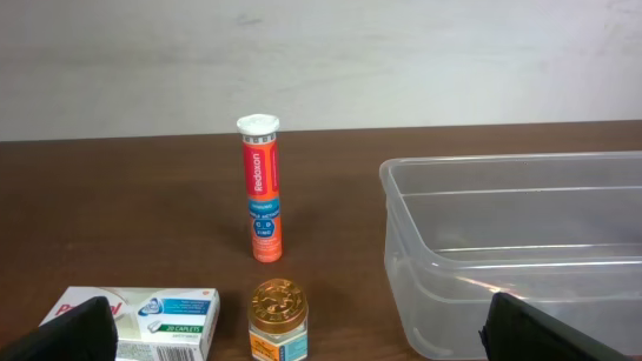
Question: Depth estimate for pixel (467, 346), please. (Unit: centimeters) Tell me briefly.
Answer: Measured from the camera, pixel (467, 346) is 25.8 centimeters away.

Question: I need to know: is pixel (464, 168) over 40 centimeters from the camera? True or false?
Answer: false

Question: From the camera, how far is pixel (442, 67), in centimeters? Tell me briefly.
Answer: Pixel (442, 67) sits 59.9 centimeters from the camera.

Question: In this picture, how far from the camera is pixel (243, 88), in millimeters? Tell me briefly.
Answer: From the viewpoint of this photo, pixel (243, 88) is 585 millimeters away.

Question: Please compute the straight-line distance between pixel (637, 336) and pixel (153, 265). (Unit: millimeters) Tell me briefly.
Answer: The segment joining pixel (637, 336) and pixel (153, 265) has a length of 375 millimeters.

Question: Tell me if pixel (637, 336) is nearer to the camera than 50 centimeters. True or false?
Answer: true

